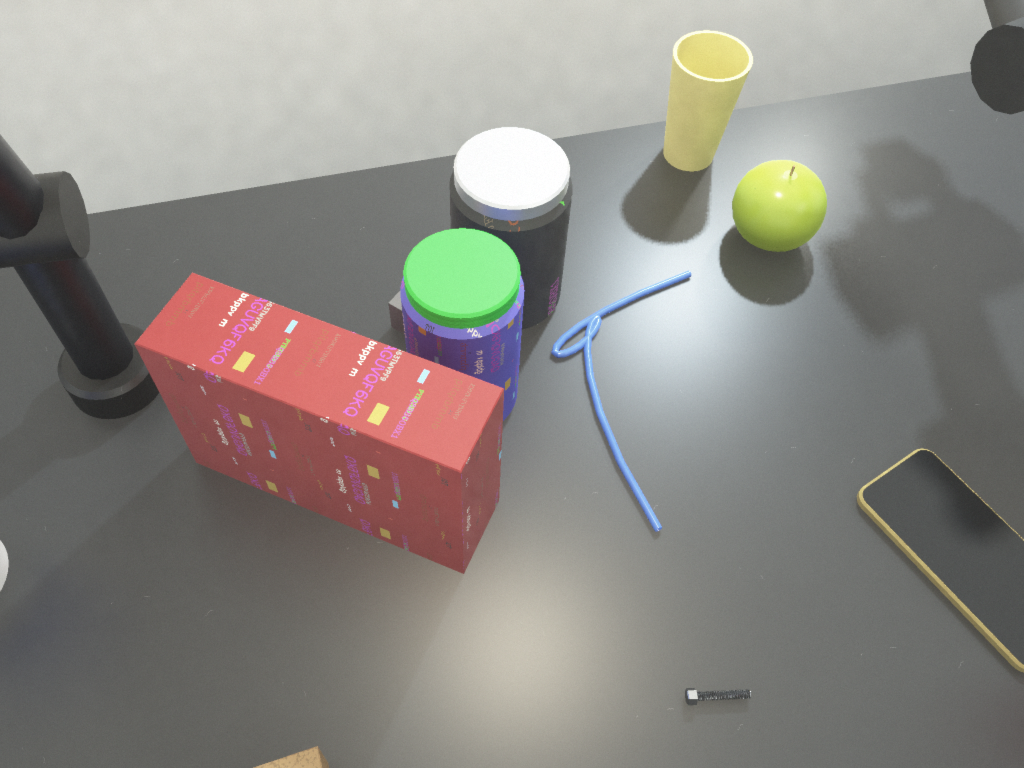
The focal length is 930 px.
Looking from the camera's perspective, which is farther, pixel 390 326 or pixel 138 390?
pixel 390 326

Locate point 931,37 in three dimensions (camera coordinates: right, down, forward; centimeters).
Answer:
(60.2, -49.7, 133.2)

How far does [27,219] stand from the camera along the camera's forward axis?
0.535m

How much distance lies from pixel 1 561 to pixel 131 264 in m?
0.272

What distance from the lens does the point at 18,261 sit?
0.559 meters

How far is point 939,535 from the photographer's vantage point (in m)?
0.658

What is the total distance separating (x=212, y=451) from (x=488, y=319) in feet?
0.726

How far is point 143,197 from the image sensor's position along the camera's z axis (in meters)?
1.197

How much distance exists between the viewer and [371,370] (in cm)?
55.0

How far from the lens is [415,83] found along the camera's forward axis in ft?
3.814

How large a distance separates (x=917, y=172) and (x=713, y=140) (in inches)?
8.09

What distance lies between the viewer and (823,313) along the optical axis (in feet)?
2.547

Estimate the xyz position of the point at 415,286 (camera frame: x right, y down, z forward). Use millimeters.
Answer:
(-61, -62, 589)

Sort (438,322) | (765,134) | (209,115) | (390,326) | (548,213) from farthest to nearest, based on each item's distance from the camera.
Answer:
(209,115) > (765,134) > (390,326) > (548,213) > (438,322)

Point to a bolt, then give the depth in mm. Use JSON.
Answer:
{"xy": [714, 695], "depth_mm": 592}

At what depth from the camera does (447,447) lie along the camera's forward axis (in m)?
0.523

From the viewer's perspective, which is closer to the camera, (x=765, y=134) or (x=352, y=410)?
(x=352, y=410)

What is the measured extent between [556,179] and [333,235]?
0.795 ft
